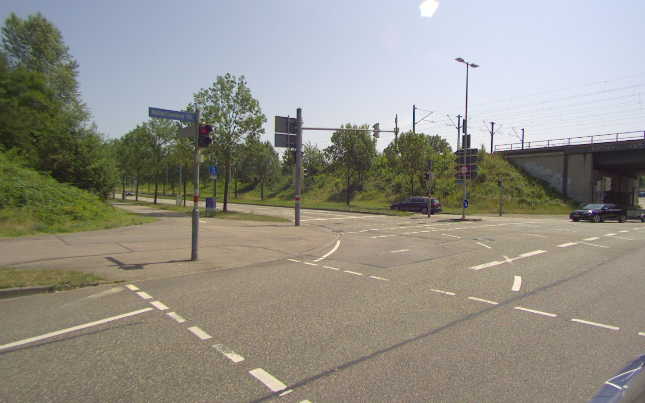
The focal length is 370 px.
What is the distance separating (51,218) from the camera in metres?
15.0

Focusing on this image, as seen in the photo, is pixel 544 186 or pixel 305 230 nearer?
pixel 305 230

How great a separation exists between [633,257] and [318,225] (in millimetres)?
13346

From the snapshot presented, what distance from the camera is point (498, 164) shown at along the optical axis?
4434cm

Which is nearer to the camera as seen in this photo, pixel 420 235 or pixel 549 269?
pixel 549 269

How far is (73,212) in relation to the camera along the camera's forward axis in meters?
16.4

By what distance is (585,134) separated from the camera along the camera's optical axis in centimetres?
3952

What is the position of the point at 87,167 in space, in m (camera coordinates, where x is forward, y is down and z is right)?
(24.26, -2.16, -15.52)

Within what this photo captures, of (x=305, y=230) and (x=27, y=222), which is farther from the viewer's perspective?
(x=305, y=230)

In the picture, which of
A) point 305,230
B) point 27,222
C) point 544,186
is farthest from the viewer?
point 544,186

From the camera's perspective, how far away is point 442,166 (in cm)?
4948

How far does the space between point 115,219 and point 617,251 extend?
19.8 meters

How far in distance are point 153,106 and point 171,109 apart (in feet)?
1.25

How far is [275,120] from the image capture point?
1965 centimetres

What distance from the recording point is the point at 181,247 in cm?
1038

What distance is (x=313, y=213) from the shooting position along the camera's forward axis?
98.2 ft

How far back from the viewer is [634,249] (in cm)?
1148

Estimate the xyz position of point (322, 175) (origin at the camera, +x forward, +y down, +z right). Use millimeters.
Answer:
(73596, -5058, 28)

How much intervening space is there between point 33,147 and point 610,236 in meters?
35.6

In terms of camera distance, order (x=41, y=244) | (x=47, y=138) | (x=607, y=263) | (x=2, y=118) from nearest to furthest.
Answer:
(x=607, y=263) < (x=41, y=244) < (x=2, y=118) < (x=47, y=138)

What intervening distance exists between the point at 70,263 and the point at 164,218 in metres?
12.3

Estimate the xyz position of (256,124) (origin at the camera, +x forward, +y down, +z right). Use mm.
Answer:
(26158, -5251, -4640)

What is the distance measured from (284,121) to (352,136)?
26028 mm
